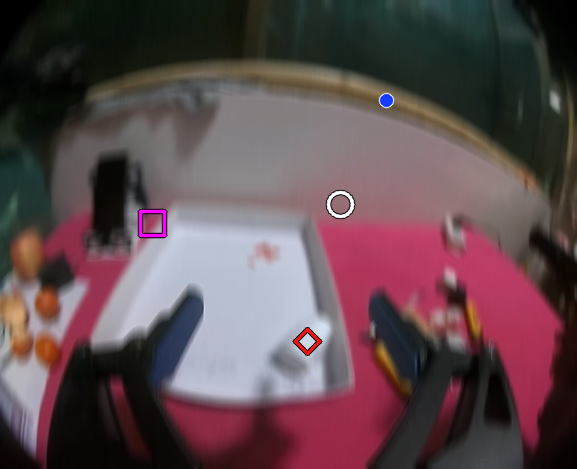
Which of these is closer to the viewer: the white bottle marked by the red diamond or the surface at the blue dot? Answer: the white bottle marked by the red diamond
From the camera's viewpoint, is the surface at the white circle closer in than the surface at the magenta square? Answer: no
